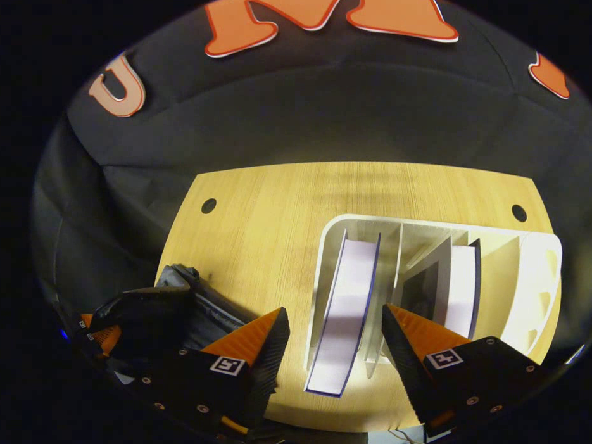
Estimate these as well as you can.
### depth of the schoolbag located at x=199, y=304
Options: 38.3 centimeters | 21.3 centimeters
38.3 centimeters

### What distance separates the tabletop located at x=249, y=209 from the camera?
Options: 51.3 centimeters | 12.8 centimeters | 25.6 centimeters
51.3 centimeters

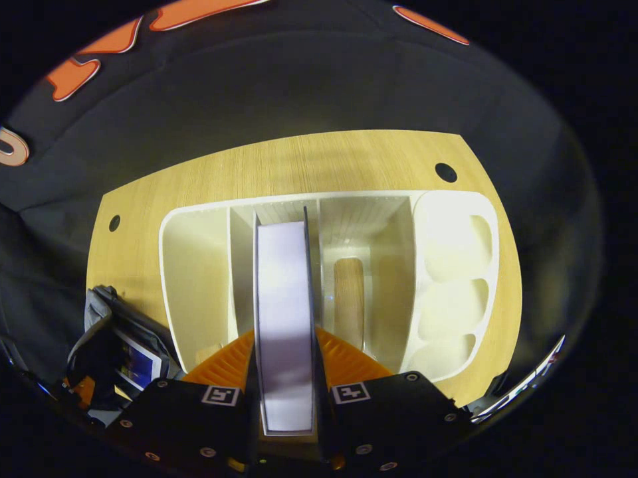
### depth of the schoolbag located at x=118, y=332
Options: 41.8 centimeters | 26.7 centimeters | 17.0 centimeters
26.7 centimeters

### What distance separates the bookshelf located at x=192, y=265 from the camera?
Options: 14.8 centimeters | 23.7 centimeters
23.7 centimeters

